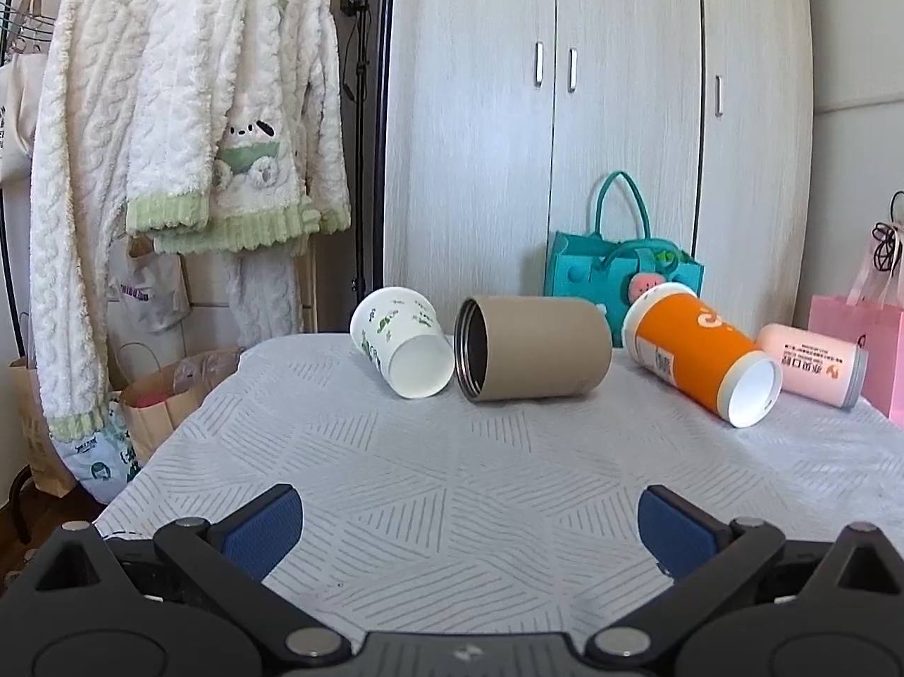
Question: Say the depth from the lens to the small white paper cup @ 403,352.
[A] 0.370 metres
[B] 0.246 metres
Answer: [A] 0.370 metres

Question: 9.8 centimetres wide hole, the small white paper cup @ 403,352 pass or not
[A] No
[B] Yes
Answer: [B] Yes

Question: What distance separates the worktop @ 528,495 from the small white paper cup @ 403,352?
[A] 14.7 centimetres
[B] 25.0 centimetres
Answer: [A] 14.7 centimetres

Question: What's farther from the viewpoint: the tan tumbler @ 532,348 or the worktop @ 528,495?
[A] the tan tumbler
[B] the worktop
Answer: [A] the tan tumbler

